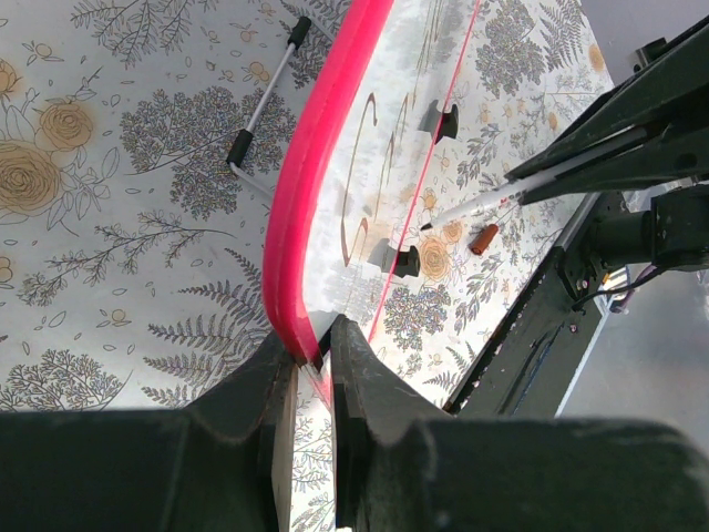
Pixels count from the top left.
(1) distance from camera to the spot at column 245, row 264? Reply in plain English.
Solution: Approximately 12.9 in.
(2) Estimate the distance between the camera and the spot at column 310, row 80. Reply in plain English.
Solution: It's roughly 14.8 in from the lens.
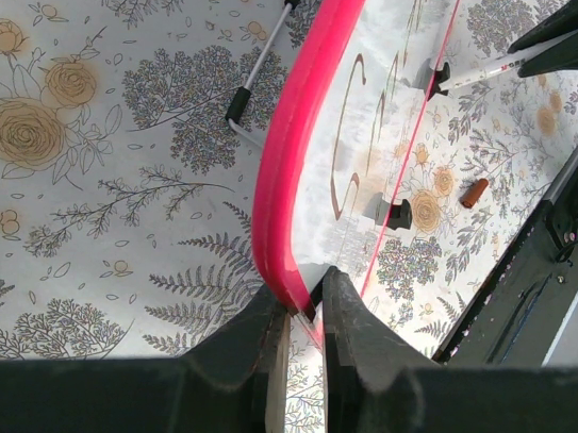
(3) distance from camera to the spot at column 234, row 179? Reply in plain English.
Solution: Approximately 13.1 in.
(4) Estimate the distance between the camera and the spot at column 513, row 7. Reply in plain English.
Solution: It's roughly 21.5 in from the lens.
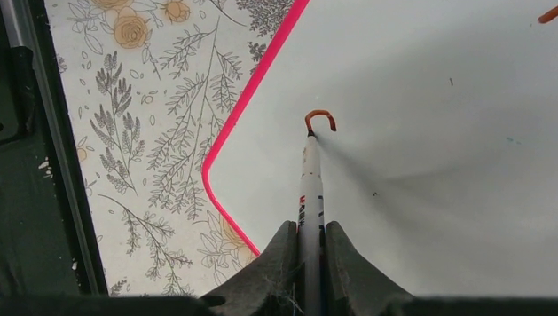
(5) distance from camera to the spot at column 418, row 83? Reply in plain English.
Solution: Approximately 5.6 in.
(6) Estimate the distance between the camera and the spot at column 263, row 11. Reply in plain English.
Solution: It's roughly 12.2 in from the lens.
